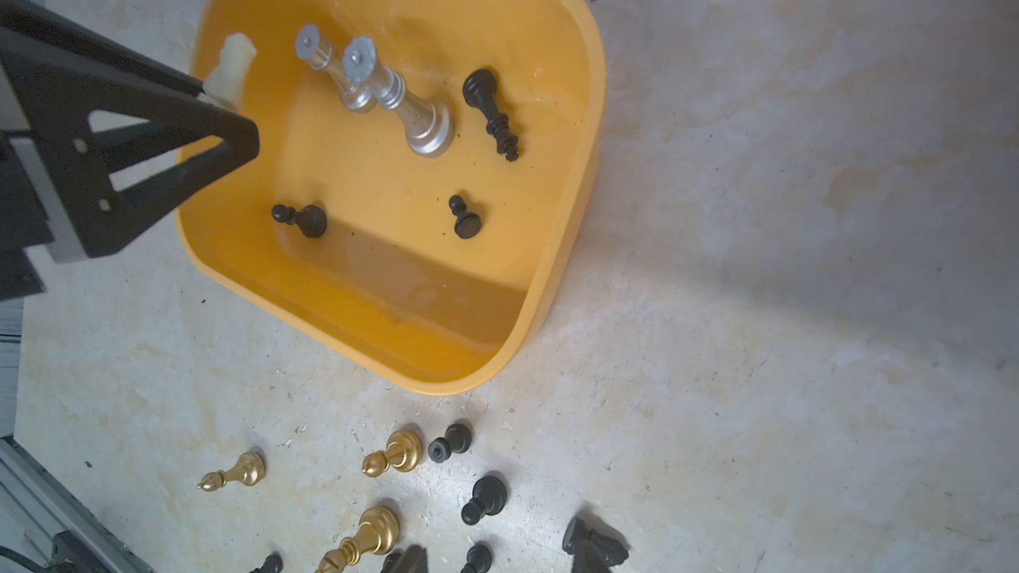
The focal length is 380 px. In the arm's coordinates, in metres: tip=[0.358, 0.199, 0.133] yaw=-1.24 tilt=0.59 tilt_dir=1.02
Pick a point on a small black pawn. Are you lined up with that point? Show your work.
Small black pawn: at (491, 494)
Going straight down, the gripper lands at: (591, 427)
Gap right in the image ≈ -0.055 m
Gap up in the image ≈ -0.039 m
Image right, in the arm's axes = (cos(yaw), sin(yaw)) = (cos(-1.24), sin(-1.24)) = (0.325, -0.946)
Image up, in the arm's axes = (-sin(yaw), cos(yaw)) = (0.946, 0.325)
Move = gap right · image right + gap up · image up = -0.055 · (0.325, -0.946) + (-0.039) · (0.946, 0.325) = (-0.055, 0.039) m
Goal = tip + move = (0.358, 0.199) + (-0.055, 0.039) = (0.303, 0.238) m
Length of the move = √((-0.055)² + 0.039²) = 0.067 m
Lined up (within 0.02 m)? 0.067 ≥ 0.02, so no
